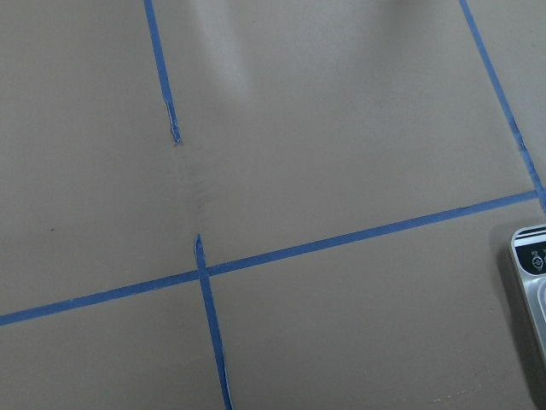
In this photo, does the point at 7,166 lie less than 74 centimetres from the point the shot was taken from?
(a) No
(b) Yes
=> b
